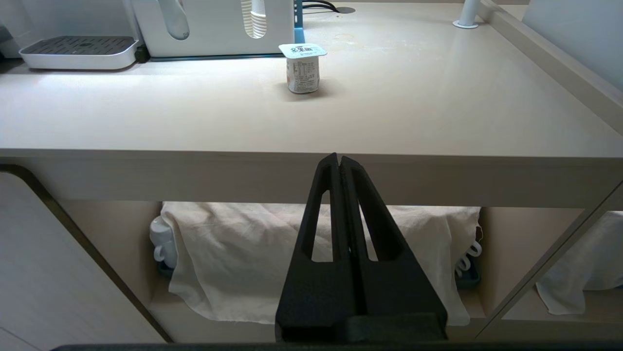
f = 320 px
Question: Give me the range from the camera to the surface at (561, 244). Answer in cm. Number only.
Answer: 53.0

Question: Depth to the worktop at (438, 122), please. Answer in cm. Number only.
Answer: 44.2

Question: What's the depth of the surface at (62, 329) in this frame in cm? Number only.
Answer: 81.6

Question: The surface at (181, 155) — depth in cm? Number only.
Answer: 40.2

